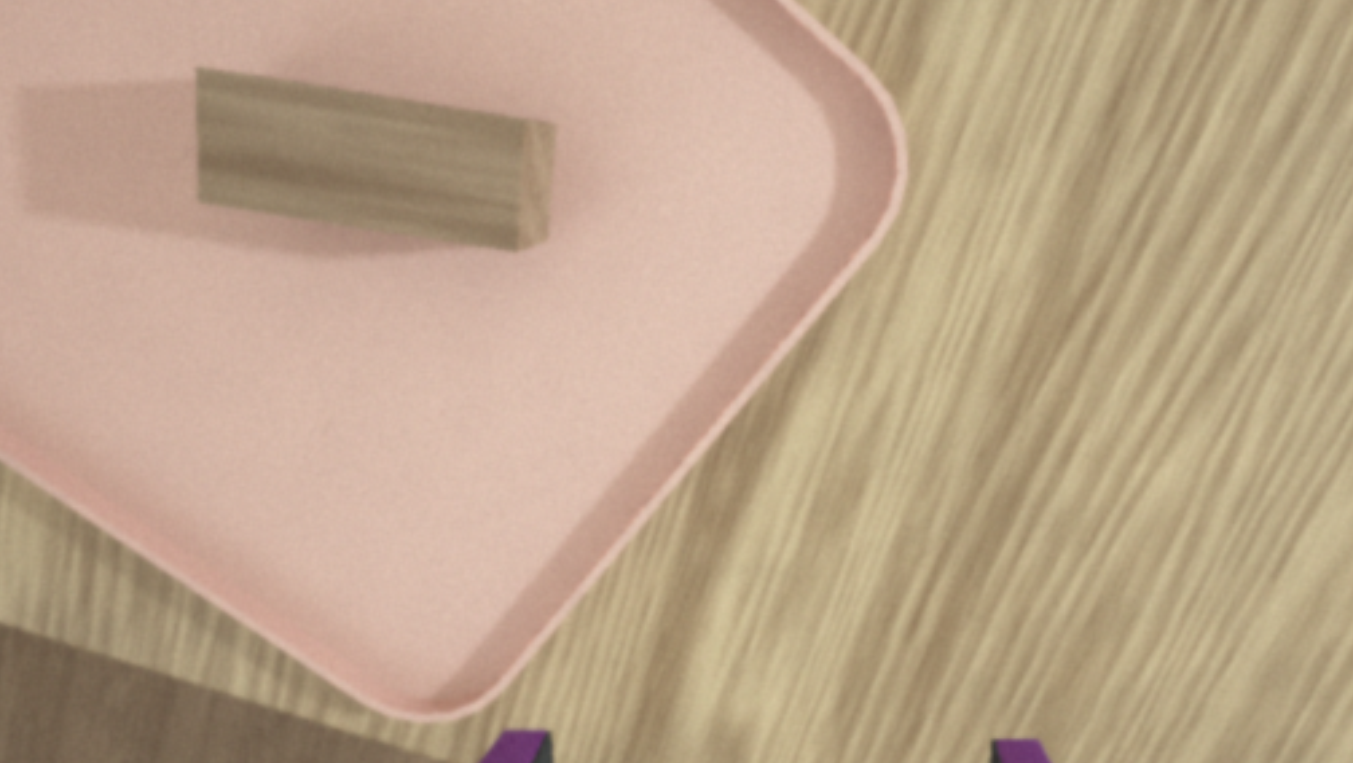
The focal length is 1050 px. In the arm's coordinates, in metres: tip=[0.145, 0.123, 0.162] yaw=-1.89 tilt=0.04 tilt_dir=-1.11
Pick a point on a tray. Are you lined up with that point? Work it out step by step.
Tray: at (363, 366)
Spot straight below the gripper: (790, 489)
Gap right in the picture ~ -0.119 m
Gap up in the picture ~ 0.036 m
Picture right, in the arm's axes = (cos(yaw), sin(yaw)) = (cos(-1.89), sin(-1.89)) = (-0.314, -0.949)
Picture up, in the arm's axes = (-sin(yaw), cos(yaw)) = (0.949, -0.314)
Move = gap right * picture right + gap up * picture up = -0.119 * (-0.314, -0.949) + 0.036 * (0.949, -0.314) = (0.072, 0.102) m
New position = tip + move = (0.145, 0.123) + (0.072, 0.102) = (0.217, 0.225) m
Distance to move = sqrt(0.072**2 + 0.102**2) = 0.125 m
Lined up (within 0.02 m)? 0.125 >= 0.02, so no
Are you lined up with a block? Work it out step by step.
Block: at (371, 162)
Spot straight below the gripper: (790, 489)
Gap right in the picture ~ -0.099 m
Gap up in the picture ~ 0.092 m
Picture right, in the arm's axes = (cos(yaw), sin(yaw)) = (cos(-1.89), sin(-1.89)) = (-0.314, -0.949)
Picture up, in the arm's axes = (-sin(yaw), cos(yaw)) = (0.949, -0.314)
Move = gap right * picture right + gap up * picture up = -0.099 * (-0.314, -0.949) + 0.092 * (0.949, -0.314) = (0.118, 0.065) m
New position = tip + move = (0.145, 0.123) + (0.118, 0.065) = (0.263, 0.188) m
Distance to move = sqrt(0.118**2 + 0.065**2) = 0.135 m
Lined up (within 0.02 m)? 0.135 >= 0.02, so no
